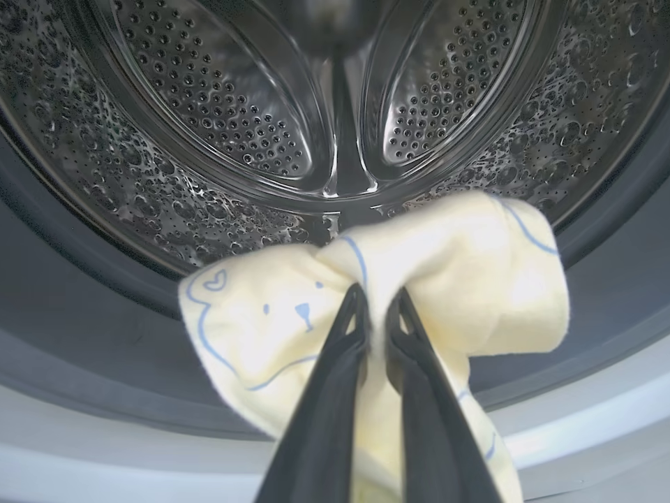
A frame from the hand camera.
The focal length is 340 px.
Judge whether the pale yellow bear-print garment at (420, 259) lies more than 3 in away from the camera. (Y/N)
Y

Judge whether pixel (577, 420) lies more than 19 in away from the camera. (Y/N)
N

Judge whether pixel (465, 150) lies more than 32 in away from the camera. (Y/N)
N

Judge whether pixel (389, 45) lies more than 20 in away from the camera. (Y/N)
N

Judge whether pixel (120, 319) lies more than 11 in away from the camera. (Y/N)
N

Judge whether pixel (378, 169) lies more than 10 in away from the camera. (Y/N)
Y

